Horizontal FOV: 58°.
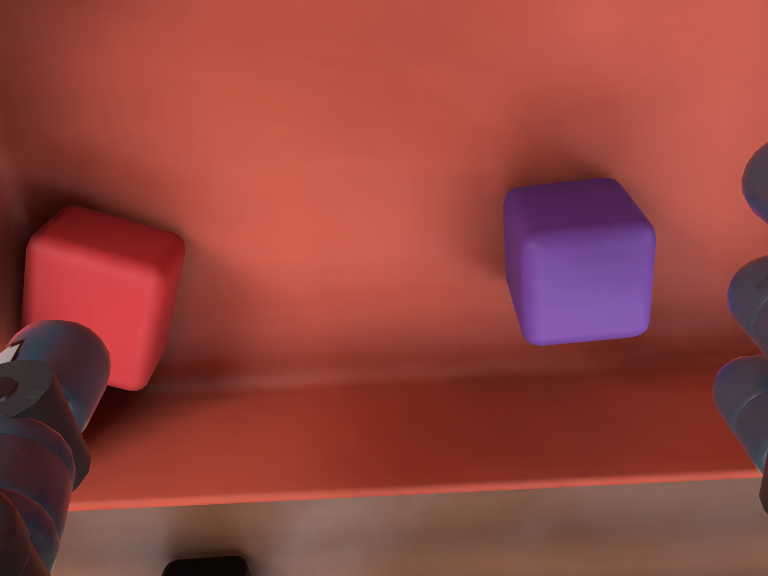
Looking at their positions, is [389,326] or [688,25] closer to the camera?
[688,25]

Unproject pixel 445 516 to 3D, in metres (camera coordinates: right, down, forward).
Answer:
(0.024, 0.091, 0.274)

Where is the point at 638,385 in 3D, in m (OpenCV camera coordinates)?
(0.081, 0.031, 0.221)

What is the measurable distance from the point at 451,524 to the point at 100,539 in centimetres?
14.4

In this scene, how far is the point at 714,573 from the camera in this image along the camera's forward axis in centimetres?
28.9

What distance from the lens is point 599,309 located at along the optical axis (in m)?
0.177

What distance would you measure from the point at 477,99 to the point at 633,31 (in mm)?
43

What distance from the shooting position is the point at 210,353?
0.232 m

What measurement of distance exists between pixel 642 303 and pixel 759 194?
0.216 ft

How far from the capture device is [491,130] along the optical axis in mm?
193

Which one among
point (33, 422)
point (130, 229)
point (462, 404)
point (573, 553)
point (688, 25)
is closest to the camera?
point (33, 422)

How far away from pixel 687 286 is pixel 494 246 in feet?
0.206

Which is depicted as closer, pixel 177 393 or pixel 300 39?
pixel 300 39

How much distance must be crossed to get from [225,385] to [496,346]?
93 millimetres

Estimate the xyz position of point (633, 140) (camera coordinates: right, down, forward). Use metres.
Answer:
(0.070, -0.041, 0.194)

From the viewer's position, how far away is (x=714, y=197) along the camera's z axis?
0.202 meters

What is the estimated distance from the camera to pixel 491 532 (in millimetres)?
279

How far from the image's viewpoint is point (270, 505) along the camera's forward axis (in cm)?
27.3

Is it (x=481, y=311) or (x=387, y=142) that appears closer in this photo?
(x=387, y=142)

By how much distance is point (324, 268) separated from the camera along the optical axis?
0.215m

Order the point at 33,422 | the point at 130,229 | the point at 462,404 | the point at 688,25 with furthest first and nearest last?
the point at 462,404 → the point at 130,229 → the point at 688,25 → the point at 33,422

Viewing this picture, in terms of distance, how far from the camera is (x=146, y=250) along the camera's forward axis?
19.3 centimetres

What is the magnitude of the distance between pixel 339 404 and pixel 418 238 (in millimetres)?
60
